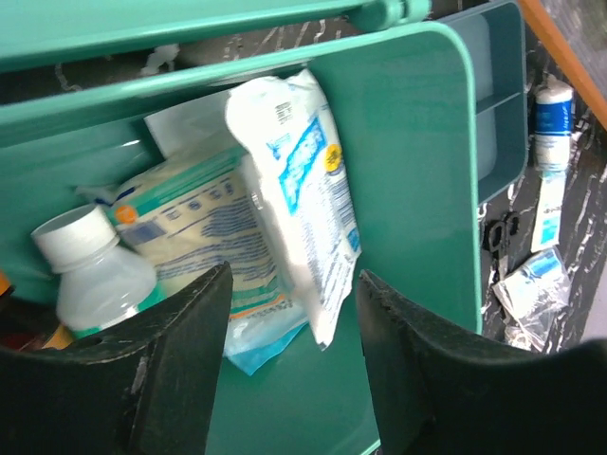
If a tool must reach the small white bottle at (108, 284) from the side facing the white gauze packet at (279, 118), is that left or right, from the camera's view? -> right
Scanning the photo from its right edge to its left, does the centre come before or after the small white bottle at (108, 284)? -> before
